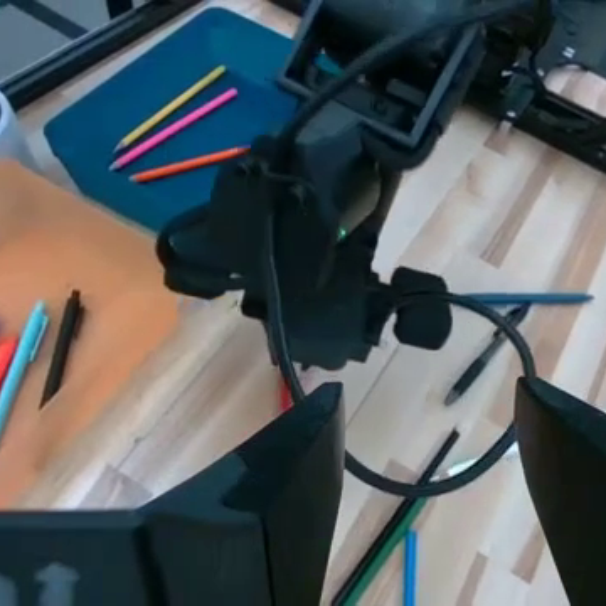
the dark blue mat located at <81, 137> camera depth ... 506 mm.
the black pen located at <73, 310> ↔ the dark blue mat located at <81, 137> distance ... 180 mm.
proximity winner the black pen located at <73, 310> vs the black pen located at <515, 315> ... The black pen located at <73, 310>.
